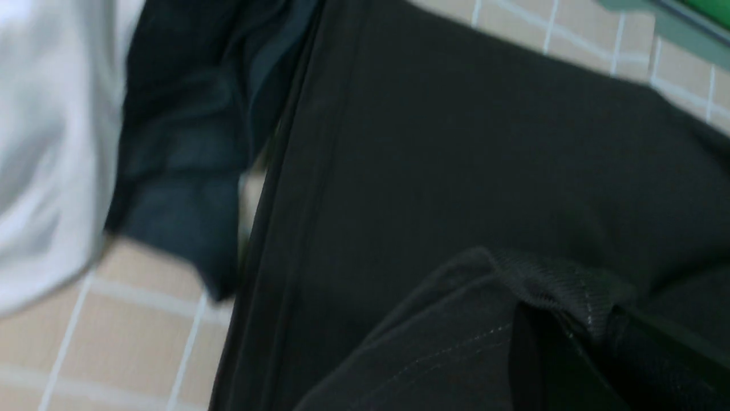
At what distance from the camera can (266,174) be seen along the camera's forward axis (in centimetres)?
23.6

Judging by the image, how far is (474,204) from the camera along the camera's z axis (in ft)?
0.89

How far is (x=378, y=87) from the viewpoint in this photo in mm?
256

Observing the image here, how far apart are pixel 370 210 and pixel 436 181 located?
0.04 metres

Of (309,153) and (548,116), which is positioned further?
(548,116)

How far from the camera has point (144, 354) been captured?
21.6cm

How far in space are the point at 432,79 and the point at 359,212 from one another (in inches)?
3.16

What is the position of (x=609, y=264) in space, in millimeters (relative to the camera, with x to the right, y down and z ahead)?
(136, 30, 291)

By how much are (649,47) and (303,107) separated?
0.742ft

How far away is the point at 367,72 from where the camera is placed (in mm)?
255

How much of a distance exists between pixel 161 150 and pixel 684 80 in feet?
1.03

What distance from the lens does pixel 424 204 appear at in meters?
0.26

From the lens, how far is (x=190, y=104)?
8.57 inches

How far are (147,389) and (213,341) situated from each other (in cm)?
3.1

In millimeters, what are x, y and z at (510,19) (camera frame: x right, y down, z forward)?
(81, -108, 291)

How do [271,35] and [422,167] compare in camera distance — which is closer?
[271,35]

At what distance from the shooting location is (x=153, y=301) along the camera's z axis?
21.9 centimetres

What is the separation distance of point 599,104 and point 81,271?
283 mm

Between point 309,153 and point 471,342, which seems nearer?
point 471,342

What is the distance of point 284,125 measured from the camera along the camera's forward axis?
238mm

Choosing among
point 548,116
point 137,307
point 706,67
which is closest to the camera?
point 137,307

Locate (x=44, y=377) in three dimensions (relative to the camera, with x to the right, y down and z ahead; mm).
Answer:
(-127, 65, 204)

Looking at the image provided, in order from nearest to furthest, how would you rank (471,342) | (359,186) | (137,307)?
(471,342)
(137,307)
(359,186)
